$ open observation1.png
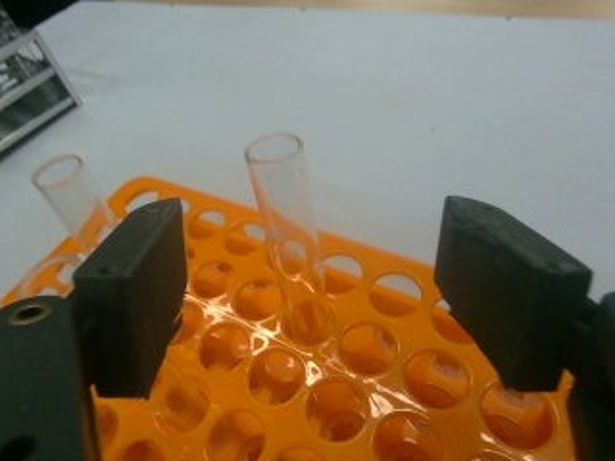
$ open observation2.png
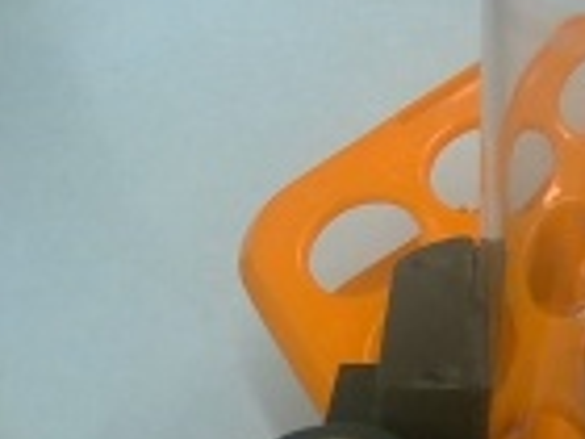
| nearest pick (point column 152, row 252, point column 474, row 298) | point column 474, row 298 |
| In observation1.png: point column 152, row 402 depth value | 138 mm |
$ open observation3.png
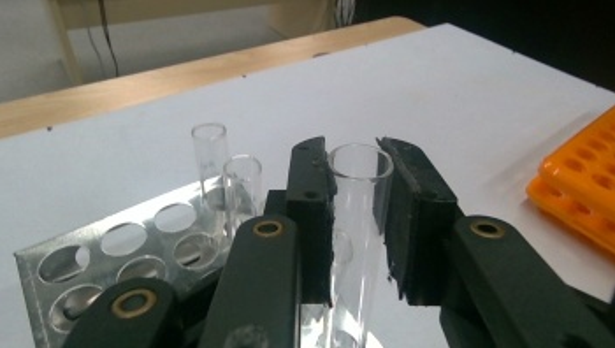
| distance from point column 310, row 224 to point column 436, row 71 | 471 mm |
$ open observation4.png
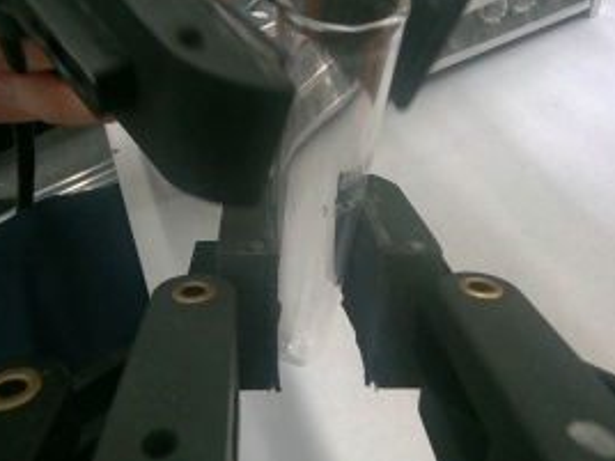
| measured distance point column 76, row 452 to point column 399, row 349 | 50 mm |
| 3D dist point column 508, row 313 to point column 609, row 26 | 279 mm |
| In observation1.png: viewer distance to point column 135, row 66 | 424 mm |
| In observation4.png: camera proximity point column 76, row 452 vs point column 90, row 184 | point column 76, row 452 |
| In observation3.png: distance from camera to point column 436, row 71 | 493 mm |
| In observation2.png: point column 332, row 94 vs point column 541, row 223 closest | point column 541, row 223 |
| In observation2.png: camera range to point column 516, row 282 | 78 mm |
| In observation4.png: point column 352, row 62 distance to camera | 66 mm |
